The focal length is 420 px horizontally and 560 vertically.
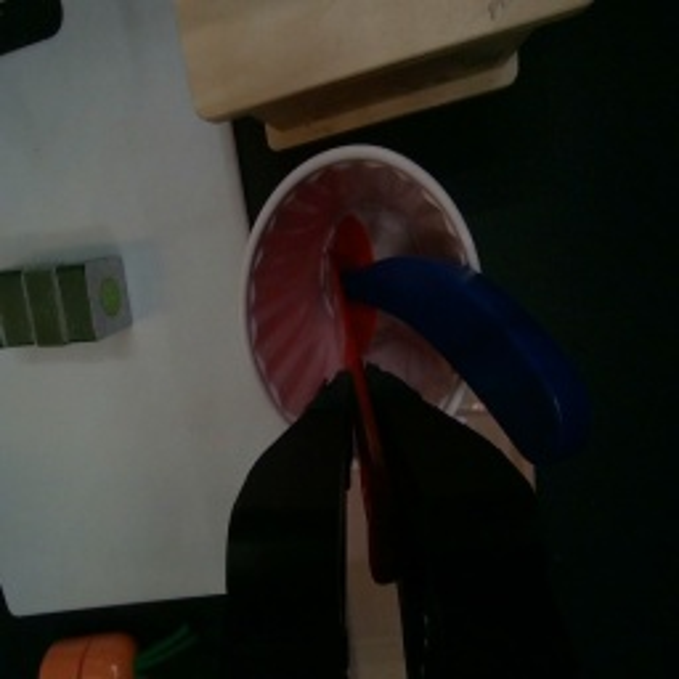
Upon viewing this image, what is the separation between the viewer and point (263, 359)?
18.7 cm

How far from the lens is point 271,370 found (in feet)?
0.624

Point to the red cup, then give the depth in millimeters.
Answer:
[293,240], 203 millimeters

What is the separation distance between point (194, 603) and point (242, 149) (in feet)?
0.884

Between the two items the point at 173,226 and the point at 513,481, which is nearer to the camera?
the point at 513,481

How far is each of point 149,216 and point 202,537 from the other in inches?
7.35

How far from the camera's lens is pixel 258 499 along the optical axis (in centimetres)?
7.6

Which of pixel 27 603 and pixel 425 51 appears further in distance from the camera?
pixel 27 603

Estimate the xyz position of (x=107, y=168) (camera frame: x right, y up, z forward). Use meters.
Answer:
(-0.162, 0.088, 0.286)

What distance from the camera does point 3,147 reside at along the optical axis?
29.3 cm

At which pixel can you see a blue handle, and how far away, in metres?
(481, 332), 0.143 metres

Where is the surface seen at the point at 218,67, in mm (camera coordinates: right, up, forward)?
(-48, 78, 160)

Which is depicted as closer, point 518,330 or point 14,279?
point 518,330

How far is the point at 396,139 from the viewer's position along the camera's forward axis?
10.31 inches

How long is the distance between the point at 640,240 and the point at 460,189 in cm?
11.3

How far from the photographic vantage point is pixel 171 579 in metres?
0.337

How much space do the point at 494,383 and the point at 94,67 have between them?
0.969 feet

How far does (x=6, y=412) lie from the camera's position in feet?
1.082

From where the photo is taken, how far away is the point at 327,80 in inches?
6.15

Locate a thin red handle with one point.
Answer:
[367, 431]
